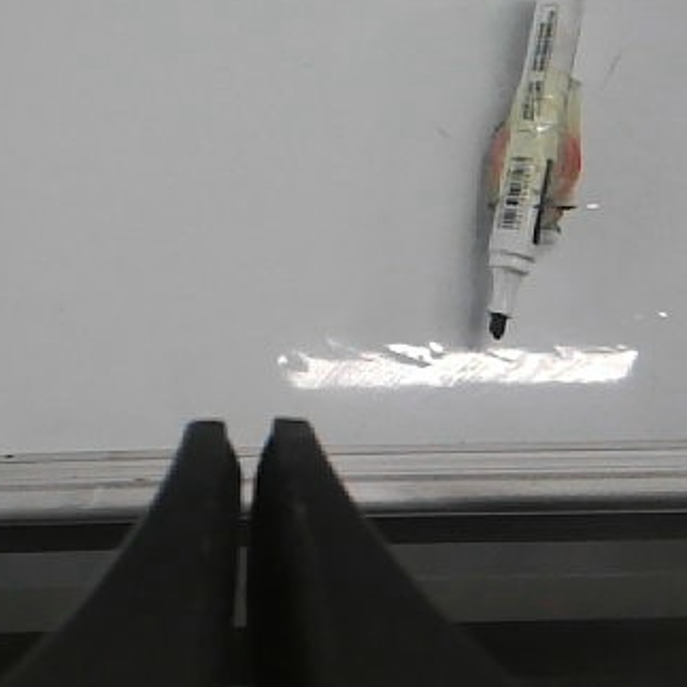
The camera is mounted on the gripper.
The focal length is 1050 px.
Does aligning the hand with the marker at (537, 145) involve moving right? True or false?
True.
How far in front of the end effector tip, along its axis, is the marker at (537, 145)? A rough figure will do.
Something like 22 centimeters.
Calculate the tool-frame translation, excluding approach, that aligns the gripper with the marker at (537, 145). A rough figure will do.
Move the gripper 10 centimeters right and 3 centimeters down.
